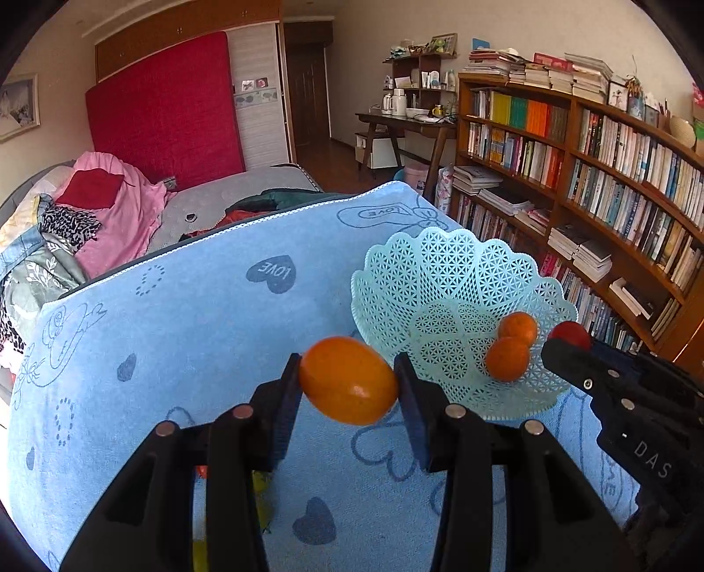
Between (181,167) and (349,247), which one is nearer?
(349,247)

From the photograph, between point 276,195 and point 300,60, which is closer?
point 276,195

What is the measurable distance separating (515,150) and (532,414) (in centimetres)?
156.2

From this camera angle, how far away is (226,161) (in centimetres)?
245.8

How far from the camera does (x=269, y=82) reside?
2377 mm

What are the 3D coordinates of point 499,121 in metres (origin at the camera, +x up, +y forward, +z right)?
(0.988, 1.169, 0.879)

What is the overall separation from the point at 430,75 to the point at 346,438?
2303 mm

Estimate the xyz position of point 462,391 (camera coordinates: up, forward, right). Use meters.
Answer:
(-0.082, 0.198, 0.093)

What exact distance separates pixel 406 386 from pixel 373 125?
108.21 inches

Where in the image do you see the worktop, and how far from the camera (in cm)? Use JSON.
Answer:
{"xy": [185, 335], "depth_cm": 25.6}

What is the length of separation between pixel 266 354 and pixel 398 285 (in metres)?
0.145

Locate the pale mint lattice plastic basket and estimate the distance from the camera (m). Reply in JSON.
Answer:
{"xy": [445, 273], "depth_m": 0.287}

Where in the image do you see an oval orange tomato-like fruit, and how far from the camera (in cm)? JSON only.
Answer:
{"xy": [350, 379], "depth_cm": 9.9}

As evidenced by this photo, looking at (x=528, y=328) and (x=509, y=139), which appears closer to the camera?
(x=528, y=328)

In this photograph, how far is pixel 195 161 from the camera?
90.33 inches

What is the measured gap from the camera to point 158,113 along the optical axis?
1.821 meters

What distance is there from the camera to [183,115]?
196.0 cm

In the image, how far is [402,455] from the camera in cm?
16.9

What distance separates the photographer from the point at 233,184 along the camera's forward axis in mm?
1726

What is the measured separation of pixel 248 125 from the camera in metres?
2.548
